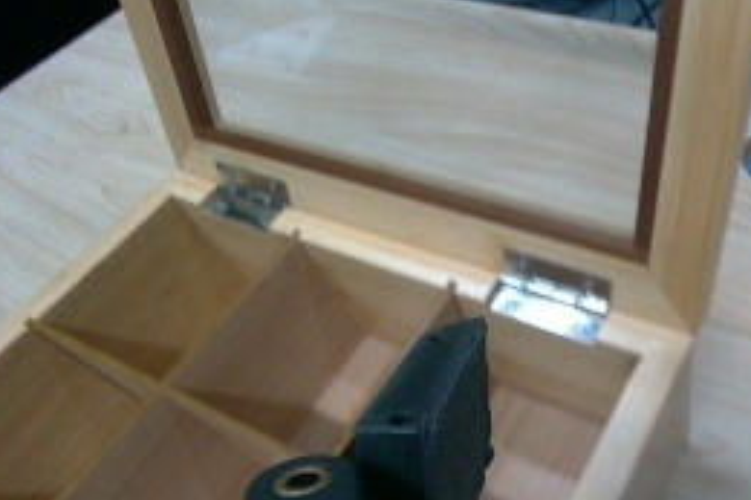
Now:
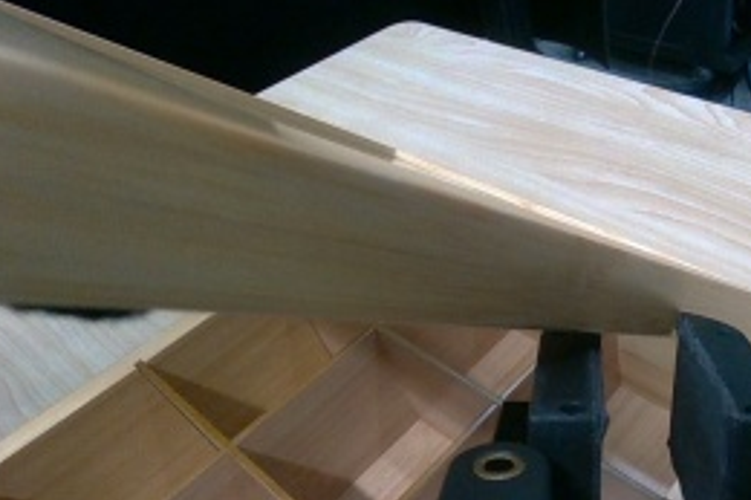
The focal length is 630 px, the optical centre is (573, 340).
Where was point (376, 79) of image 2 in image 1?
hidden
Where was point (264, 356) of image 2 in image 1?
[47, 435]
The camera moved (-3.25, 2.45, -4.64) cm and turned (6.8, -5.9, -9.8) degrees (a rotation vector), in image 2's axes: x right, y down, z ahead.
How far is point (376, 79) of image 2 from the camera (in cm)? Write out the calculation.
In image 1: hidden, so can't triangulate
Depth by eye: about 57.6 cm
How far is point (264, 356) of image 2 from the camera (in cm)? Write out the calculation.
In image 1: (47, 435)
Lens distortion: small
With the camera's turn undone = (47, 435) rotated by (-6.8, 5.9, 9.8) degrees = (128, 421)
Disparity in x = 128 - 264 = -136 px
Pixels from centre = 128 - 573 = -445 px
Depth = (focal length * move right - pixels from centre * move ahead) / disparity = (630 * (-3.25) - (-445) * (-4.64)) / (-136) = (-2047.5 - 2064.8) / (-136) = -4112.3 / (-136) = 30.2 cm
